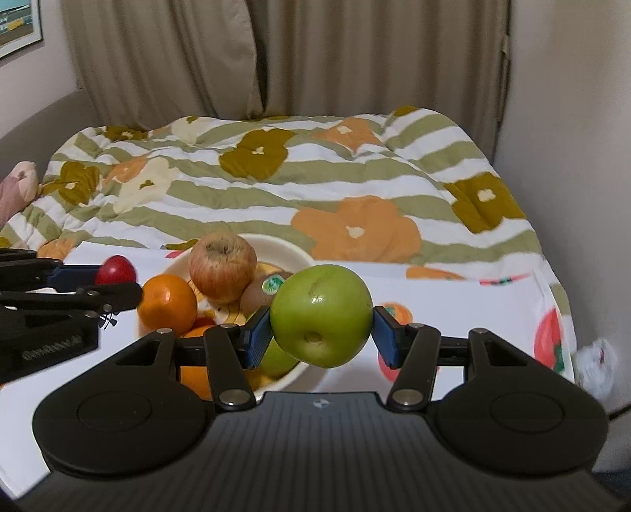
Q1. When the green apple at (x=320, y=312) and the red fruit at (x=117, y=269) are slid together sideways, which edge of the red fruit at (x=117, y=269) makes contact, right or left?
A1. right

Q2. If I want a cropped picture showing the green apple without the red fruit at (x=117, y=269), should I cut from the left or right side?
A2. left

